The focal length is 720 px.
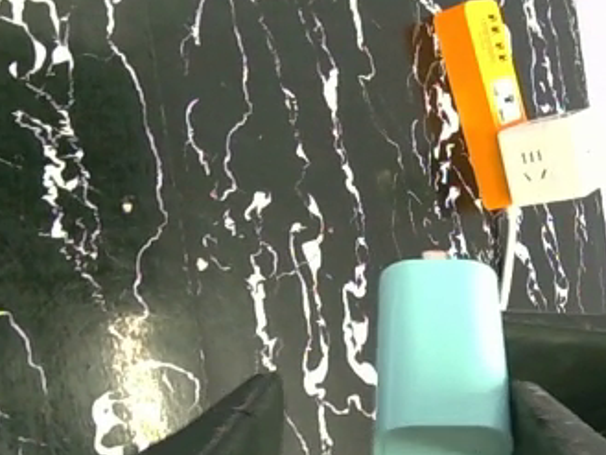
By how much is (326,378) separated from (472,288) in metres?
0.298

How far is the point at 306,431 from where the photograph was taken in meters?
0.420

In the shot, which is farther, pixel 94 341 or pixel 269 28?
pixel 269 28

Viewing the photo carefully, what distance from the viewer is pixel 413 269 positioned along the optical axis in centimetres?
15.5

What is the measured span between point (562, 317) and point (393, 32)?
0.386 m

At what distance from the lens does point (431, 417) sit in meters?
0.132

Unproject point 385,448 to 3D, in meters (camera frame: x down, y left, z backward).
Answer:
(0.044, -0.016, -0.138)

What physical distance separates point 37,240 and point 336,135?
20.6cm

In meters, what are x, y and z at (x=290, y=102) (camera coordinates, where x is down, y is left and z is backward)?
(-0.075, 0.006, -0.451)

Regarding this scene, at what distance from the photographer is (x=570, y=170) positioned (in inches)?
20.10

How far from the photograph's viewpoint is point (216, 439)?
4.18 inches

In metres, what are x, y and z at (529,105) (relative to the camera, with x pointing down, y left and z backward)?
(-0.111, -0.207, -0.650)

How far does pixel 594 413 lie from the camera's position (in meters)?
0.193

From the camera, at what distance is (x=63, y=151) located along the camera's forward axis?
0.351m

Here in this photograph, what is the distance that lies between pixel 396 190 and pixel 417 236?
37mm

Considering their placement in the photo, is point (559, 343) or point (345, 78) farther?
point (345, 78)

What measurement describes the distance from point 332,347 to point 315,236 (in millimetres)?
69

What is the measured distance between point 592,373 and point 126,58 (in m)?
0.285

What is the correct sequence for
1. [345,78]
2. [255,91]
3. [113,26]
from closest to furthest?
[113,26] < [255,91] < [345,78]

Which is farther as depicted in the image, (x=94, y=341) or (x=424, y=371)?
(x=94, y=341)

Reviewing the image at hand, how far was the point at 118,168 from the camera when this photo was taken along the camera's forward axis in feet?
1.207

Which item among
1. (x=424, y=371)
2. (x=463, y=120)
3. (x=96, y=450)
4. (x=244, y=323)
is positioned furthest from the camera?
(x=463, y=120)

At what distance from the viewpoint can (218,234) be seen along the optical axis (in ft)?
1.313
